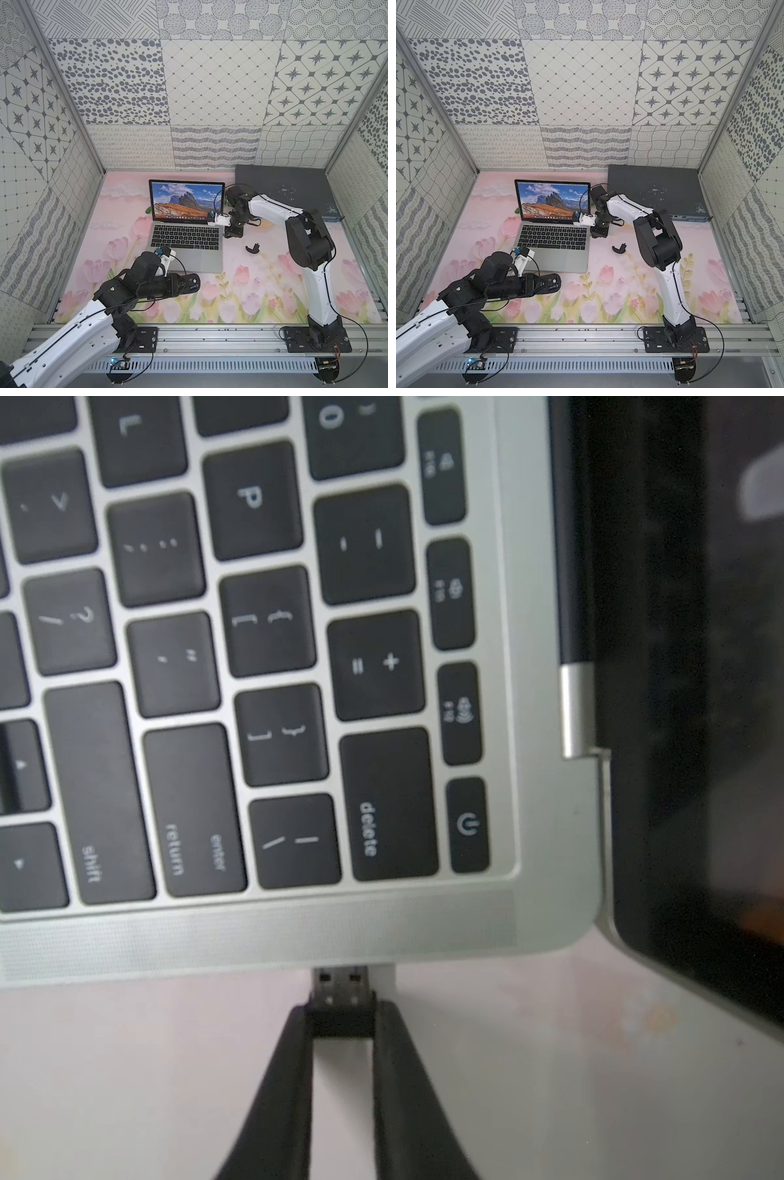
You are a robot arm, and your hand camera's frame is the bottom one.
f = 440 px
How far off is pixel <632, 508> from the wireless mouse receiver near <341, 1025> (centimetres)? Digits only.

9.9

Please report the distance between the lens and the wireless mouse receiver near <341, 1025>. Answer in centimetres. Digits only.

9.2

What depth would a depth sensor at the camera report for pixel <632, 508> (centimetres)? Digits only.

6.9

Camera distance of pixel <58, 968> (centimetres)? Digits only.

8.5

